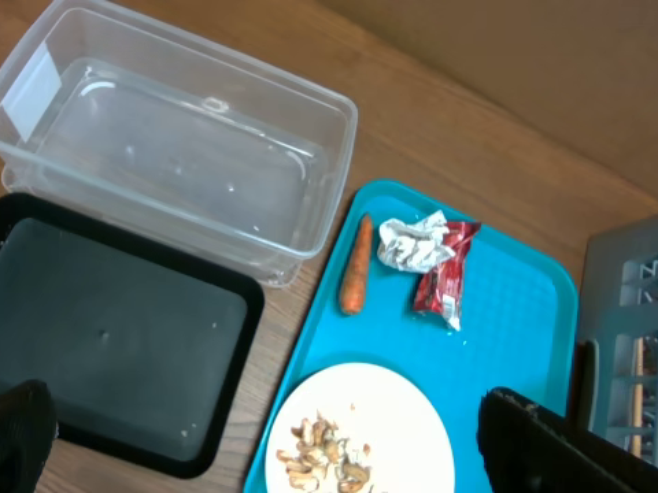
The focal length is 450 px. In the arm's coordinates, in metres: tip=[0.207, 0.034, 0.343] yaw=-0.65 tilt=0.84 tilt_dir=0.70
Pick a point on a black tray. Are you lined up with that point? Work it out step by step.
Black tray: pixel (77, 307)
Going straight down, the gripper lands at: (179, 411)
Error right in the picture ~ -0.103 m
Error up in the picture ~ 0.093 m
Picture right, in the arm's axes = (cos(yaw), sin(yaw)) = (cos(-0.65), sin(-0.65)) = (0.796, -0.605)
Picture up, in the arm's axes = (-sin(yaw), cos(yaw)) = (0.605, 0.796)
Move = error right * picture right + error up * picture up = -0.103 * (0.796, -0.605) + 0.093 * (0.605, 0.796) = (-0.026, 0.136) m
New position = tip + move = (0.207, 0.034) + (-0.026, 0.136) = (0.181, 0.170) m
Length of the move = sqrt((-0.026)**2 + 0.136**2) = 0.138 m
Lined up (within 0.02 m)? 0.138 >= 0.02, so no
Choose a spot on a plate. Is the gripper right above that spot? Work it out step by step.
Plate: pixel (363, 396)
Going straight down, the gripper lands at: (179, 411)
Error right in the picture ~ 0.184 m
Error up in the picture ~ 0.016 m
Picture right, in the arm's axes = (cos(yaw), sin(yaw)) = (cos(-0.65), sin(-0.65)) = (0.796, -0.605)
Picture up, in the arm's axes = (-sin(yaw), cos(yaw)) = (0.605, 0.796)
Move = error right * picture right + error up * picture up = 0.184 * (0.796, -0.605) + 0.016 * (0.605, 0.796) = (0.156, -0.099) m
New position = tip + move = (0.207, 0.034) + (0.156, -0.099) = (0.363, -0.065) m
Length of the move = sqrt(0.156**2 + (-0.099)**2) = 0.185 m
Lined up (within 0.02 m)? 0.185 >= 0.02, so no
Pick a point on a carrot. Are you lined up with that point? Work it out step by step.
Carrot: pixel (359, 258)
Going straight down, the gripper lands at: (179, 411)
Error right in the picture ~ 0.182 m
Error up in the picture ~ 0.160 m
Picture right, in the arm's axes = (cos(yaw), sin(yaw)) = (cos(-0.65), sin(-0.65)) = (0.796, -0.605)
Picture up, in the arm's axes = (-sin(yaw), cos(yaw)) = (0.605, 0.796)
Move = error right * picture right + error up * picture up = 0.182 * (0.796, -0.605) + 0.160 * (0.605, 0.796) = (0.242, 0.017) m
New position = tip + move = (0.207, 0.034) + (0.242, 0.017) = (0.449, 0.051) m
Length of the move = sqrt(0.242**2 + 0.017**2) = 0.243 m
Lined up (within 0.02 m)? 0.243 >= 0.02, so no
